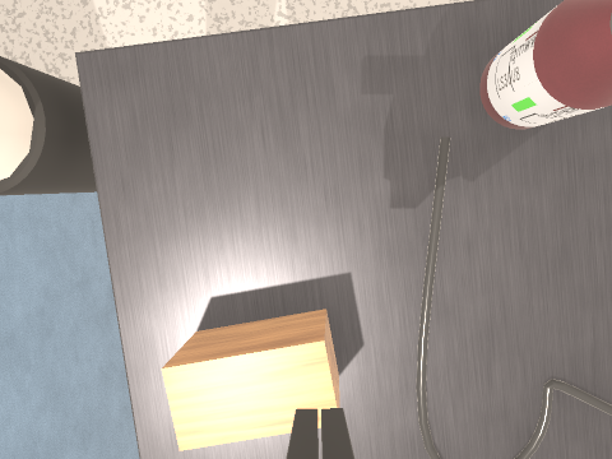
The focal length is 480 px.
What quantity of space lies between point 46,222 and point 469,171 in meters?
0.608

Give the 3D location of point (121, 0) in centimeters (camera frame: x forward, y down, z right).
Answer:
(103.2, -48.2, -38.7)

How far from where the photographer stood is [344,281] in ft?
1.050

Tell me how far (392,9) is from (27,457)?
38.70 inches

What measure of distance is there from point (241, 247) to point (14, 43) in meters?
1.018

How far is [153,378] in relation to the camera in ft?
1.097

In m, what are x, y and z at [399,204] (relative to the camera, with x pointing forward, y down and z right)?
(0.313, -0.016, 0.061)

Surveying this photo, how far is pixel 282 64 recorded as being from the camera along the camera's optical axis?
309 mm

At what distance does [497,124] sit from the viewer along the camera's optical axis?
30.5 centimetres

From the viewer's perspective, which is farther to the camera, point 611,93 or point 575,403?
point 575,403

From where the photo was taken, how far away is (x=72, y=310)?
730 millimetres

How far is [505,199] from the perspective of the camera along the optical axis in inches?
12.16

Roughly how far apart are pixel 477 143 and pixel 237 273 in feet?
0.582

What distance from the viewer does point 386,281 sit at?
1.045 feet

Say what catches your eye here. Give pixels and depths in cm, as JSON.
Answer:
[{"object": "block", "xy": [251, 379], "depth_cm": 26.2}, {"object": "bottle", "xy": [589, 58], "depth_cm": 19.1}]

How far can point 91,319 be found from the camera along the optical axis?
0.780 m
